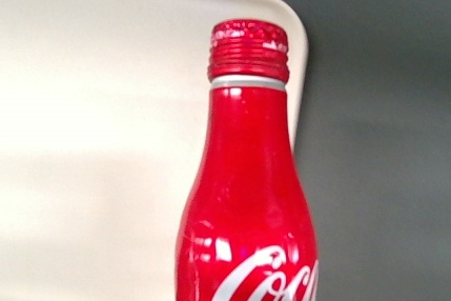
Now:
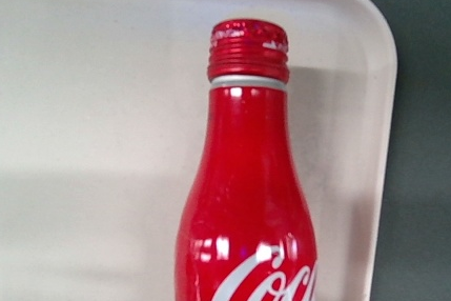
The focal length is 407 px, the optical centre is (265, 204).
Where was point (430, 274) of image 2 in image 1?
[333, 188]
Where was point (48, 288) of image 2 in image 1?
[89, 184]
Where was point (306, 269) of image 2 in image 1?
moved
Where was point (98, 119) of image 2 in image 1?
[126, 76]
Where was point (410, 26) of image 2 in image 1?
[327, 27]
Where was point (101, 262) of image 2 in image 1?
[124, 168]
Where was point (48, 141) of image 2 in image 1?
[93, 88]
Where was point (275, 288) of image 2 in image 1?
moved
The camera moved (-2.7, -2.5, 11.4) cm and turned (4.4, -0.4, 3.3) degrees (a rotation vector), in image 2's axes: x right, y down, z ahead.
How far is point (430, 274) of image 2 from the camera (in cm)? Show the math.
In image 1: (333, 188)
Lens distortion: small
Corrected for the turn = (333, 188) rotated by (-4.4, 0.4, -3.3) degrees = (336, 215)
Shift in x = 336 - 430 = -94 px
Pixels from centre = 336 - 265 = 71 px
Depth = (focal length * move right - pixels from centre * move ahead) / shift = (407 * (-2.7) - 71 * 11.4) / (-94) = (-1098.9 - 809.4) / (-94) = -1908.3 / (-94) = 20.3 cm
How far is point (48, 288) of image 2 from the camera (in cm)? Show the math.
In image 1: (89, 184)
Lens distortion: small
Corrected for the turn = (89, 184) rotated by (-4.4, 0.4, -3.3) degrees = (92, 225)
Shift in y = 225 - 288 = -63 px
Pixels from centre = 225 - 204 = 21 px
Depth = (focal length * move down - pixels from centre * move ahead) / shift = (407 * (-2.5) - 21 * 11.4) / (-63) = (-1017.5 - 239.4) / (-63) = -1256.9 / (-63) = 20.0 cm
